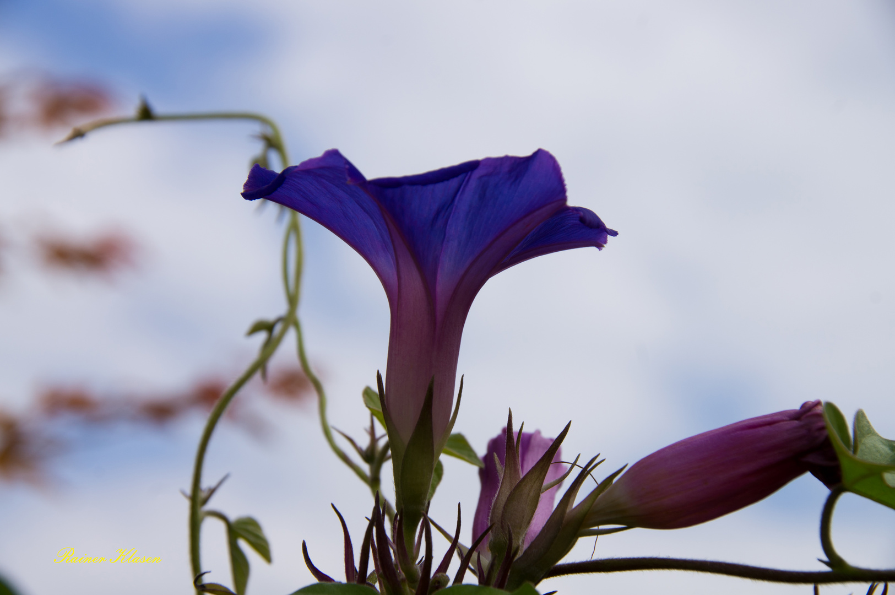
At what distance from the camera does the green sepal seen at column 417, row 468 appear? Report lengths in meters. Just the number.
0.155
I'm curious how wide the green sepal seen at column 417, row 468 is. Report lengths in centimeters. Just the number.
0.5
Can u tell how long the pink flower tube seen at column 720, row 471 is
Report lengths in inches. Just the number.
1.6
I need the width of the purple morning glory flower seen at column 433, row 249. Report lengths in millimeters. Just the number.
59
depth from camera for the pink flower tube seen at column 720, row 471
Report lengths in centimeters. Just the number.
15.2
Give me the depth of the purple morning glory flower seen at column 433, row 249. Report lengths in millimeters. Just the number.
152
